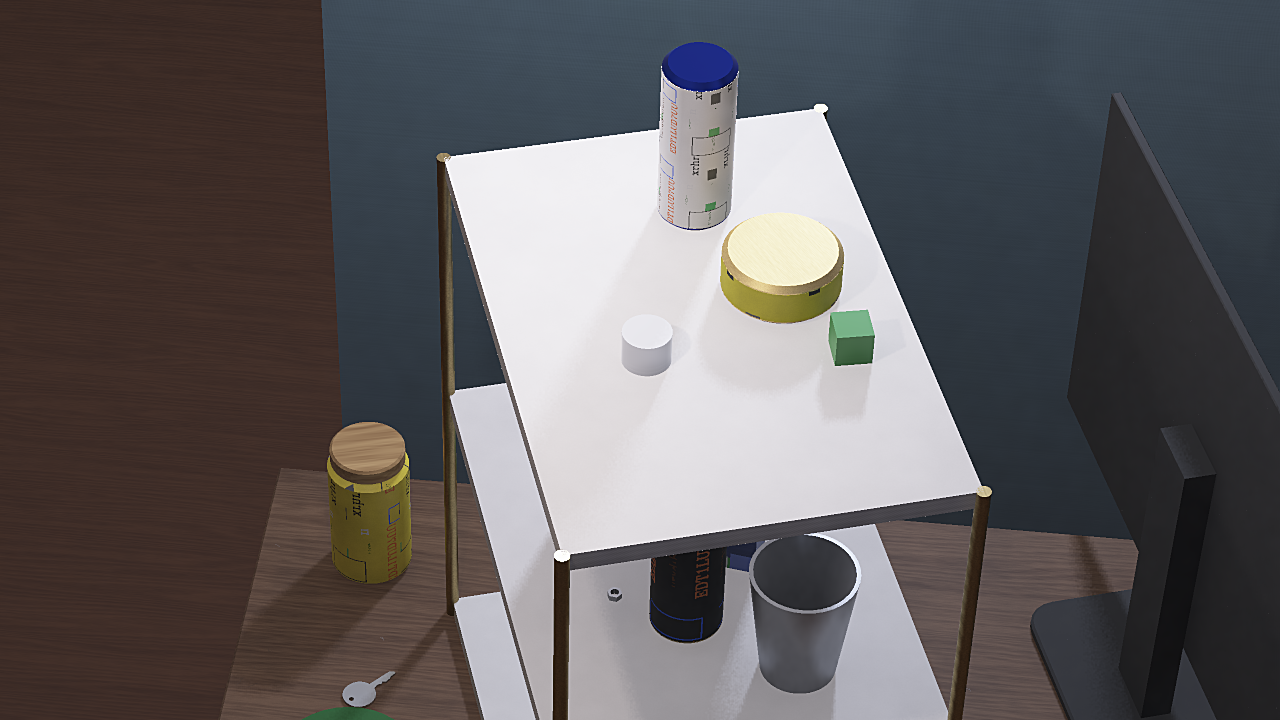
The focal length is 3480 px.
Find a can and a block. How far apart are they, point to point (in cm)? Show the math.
Can: at (697, 135), depth ≈ 241.0 cm
Block: at (851, 337), depth ≈ 235.9 cm
Offset in the image plane ≈ 17.4 cm
Depth offset = 241.0 − 235.9 = 5.1 cm
Distance = √(offset in the image plane² + depth offset²) = √(17.4² + 5.1²) = 18.1 cm
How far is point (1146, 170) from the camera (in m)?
2.66
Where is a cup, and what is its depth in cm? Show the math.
Location: (802, 608)
Opposite edges: (754, 619), (852, 608)
Span in the image = √((852 − 754)² + (619 − 608)²) = 99 px
Real span ≈ 7.0 cm
Depth = focal length × real span / span in the image = 3480 × 7.0 / 99 = 246.1 cm
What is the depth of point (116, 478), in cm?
392.7
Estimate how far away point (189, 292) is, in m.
4.16
